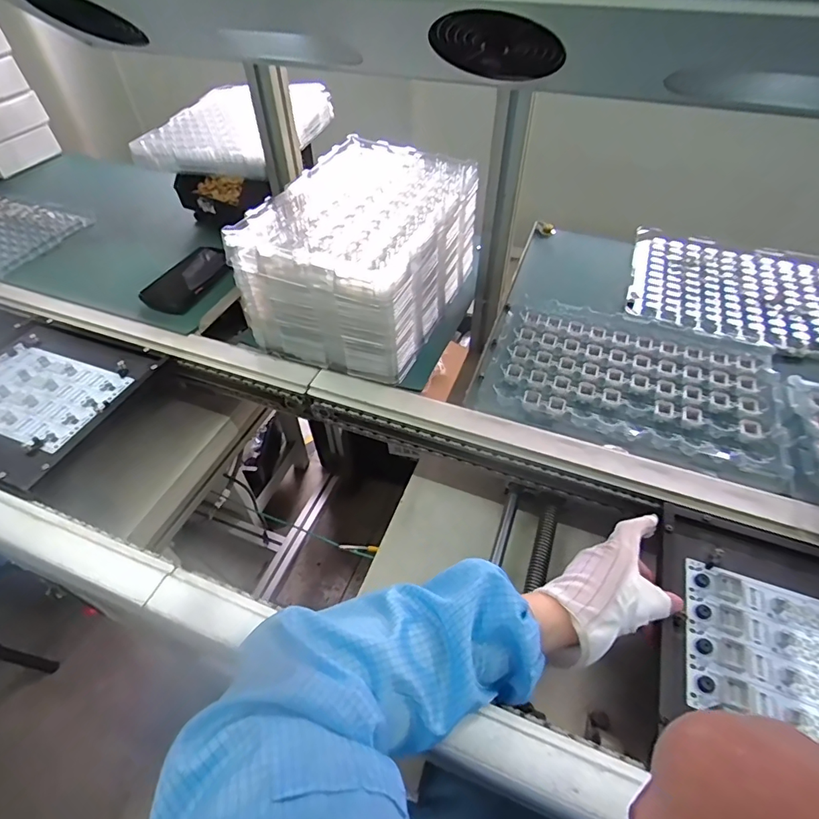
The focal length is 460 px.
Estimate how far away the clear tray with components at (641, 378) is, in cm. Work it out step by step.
Opposite edges: (494, 359), (789, 437)
Actual span ≈ 38.4 cm
Span in the image = sqrt((789 - 494)^2 + (437 - 359)^2) = 305 px
Distance = focal length * actual span / span in the image = 460 * 38.4 / 305 = 57.9 cm
